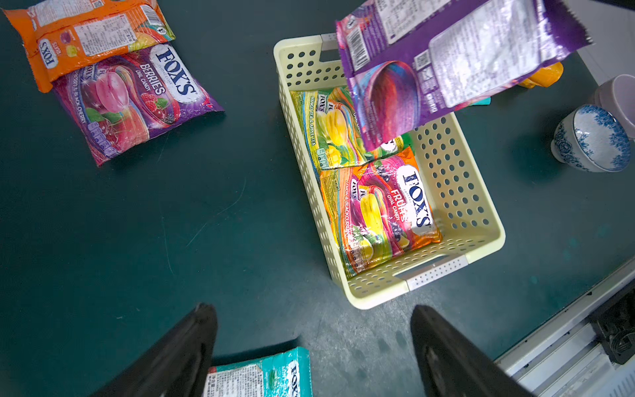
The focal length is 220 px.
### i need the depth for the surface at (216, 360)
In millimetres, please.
~252 millimetres

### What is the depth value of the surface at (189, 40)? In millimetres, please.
~330 millimetres

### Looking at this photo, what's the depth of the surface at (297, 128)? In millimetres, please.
~245 millimetres

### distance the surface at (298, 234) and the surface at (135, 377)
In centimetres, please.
~24.0 centimetres

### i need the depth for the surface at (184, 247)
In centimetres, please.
~27.0 centimetres

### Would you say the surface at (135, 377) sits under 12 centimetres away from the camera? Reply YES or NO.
YES

